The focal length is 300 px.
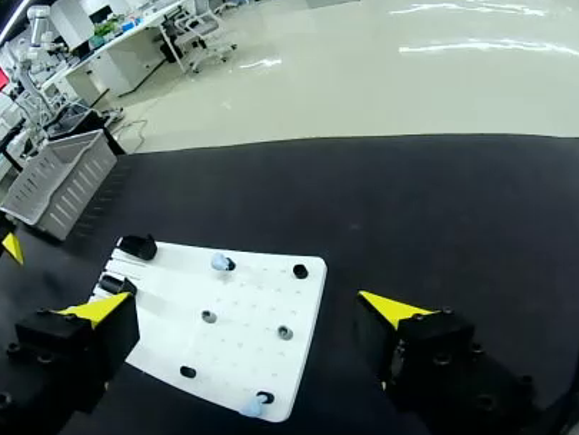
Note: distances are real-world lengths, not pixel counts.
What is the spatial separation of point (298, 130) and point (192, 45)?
7.802 feet

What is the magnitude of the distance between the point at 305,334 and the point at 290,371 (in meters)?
0.04

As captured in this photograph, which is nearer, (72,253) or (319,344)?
(319,344)

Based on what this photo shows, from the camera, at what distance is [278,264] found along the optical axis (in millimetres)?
302

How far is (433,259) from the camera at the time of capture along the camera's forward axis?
0.26 meters

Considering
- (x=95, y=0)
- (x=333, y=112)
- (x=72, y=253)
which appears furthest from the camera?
(x=95, y=0)

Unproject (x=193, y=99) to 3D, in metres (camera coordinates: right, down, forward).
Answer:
(-0.848, -1.059, 2.475)

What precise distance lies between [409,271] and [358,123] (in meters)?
1.49

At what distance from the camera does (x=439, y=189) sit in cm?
30.0

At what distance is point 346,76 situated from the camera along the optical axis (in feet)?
6.42

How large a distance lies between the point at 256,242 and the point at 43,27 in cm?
300.4

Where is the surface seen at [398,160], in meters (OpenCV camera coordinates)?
(0.130, -0.065, 0.340)

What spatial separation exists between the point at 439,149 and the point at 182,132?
2.16 metres

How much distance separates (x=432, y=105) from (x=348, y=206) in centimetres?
154.5

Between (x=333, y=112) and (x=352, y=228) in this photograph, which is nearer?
(x=352, y=228)

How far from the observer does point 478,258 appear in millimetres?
243

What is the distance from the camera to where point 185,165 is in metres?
0.47

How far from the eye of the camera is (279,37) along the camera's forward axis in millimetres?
2826

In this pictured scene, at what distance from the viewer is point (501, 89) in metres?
1.39

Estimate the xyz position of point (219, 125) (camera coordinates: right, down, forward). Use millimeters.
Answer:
(-493, -657, 2045)

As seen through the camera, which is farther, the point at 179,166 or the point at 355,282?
the point at 179,166

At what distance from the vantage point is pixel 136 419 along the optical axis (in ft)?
0.75

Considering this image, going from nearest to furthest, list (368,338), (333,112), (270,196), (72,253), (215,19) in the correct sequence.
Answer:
1. (368,338)
2. (270,196)
3. (72,253)
4. (333,112)
5. (215,19)
